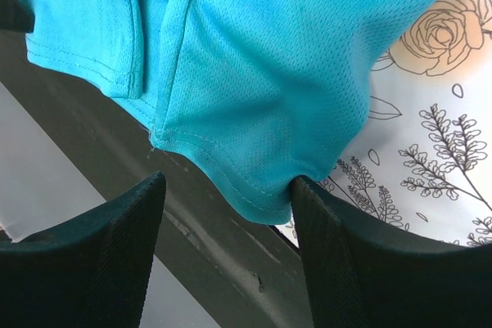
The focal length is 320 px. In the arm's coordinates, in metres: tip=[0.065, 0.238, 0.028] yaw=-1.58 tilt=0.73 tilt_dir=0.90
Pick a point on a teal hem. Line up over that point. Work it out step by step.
Teal hem: pixel (267, 196)
Going straight down, the gripper lands at: (227, 179)
Gap right in the image ~ 0.021 m
Gap up in the image ~ -0.002 m
Image right, in the arm's axes = (cos(yaw), sin(yaw)) = (cos(-1.58), sin(-1.58)) = (-0.009, -1.000)
Image up, in the arm's axes = (-sin(yaw), cos(yaw)) = (1.000, -0.009)
Move = gap right * image right + gap up * image up = 0.021 * (-0.009, -1.000) + (-0.002) * (1.000, -0.009) = (-0.002, -0.021) m
Goal = tip + move = (0.065, 0.238) + (-0.002, -0.021) = (0.063, 0.217) m
Distance to move = sqrt((-0.002)**2 + (-0.021)**2) = 0.021 m
Already lined up (within 0.02 m)? 0.021 >= 0.02, so no
